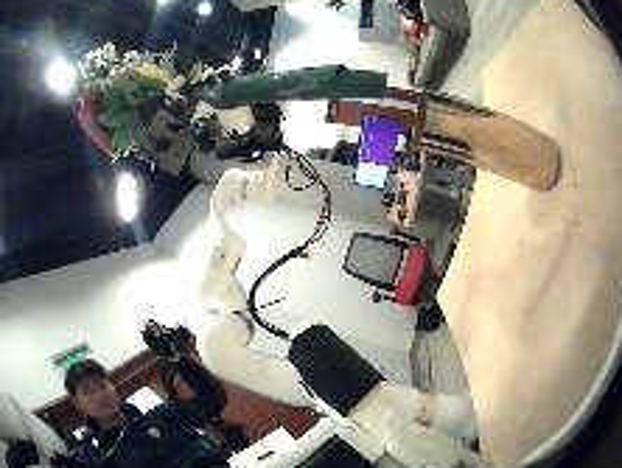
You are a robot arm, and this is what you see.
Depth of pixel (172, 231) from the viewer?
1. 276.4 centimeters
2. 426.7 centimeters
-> 1. 276.4 centimeters
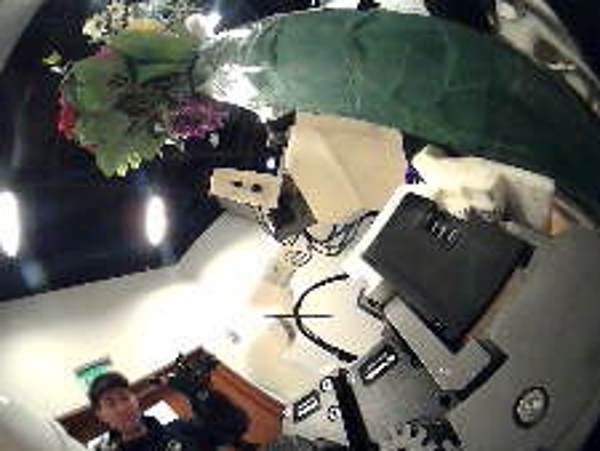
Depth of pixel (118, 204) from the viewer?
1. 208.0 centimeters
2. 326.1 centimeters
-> 1. 208.0 centimeters
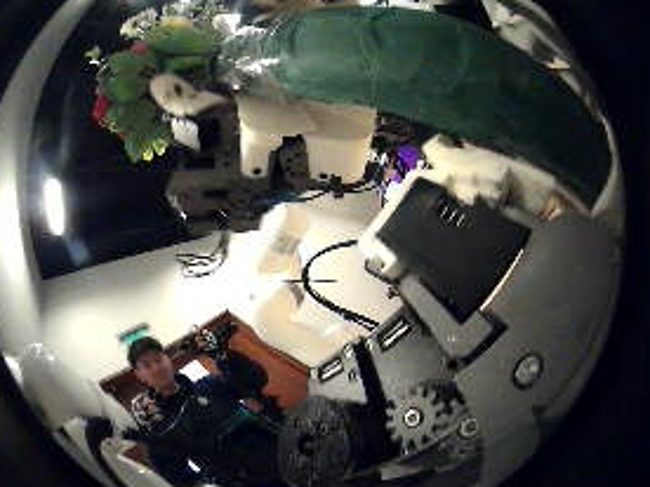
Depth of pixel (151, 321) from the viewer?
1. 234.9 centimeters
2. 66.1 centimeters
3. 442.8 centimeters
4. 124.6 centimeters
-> 4. 124.6 centimeters
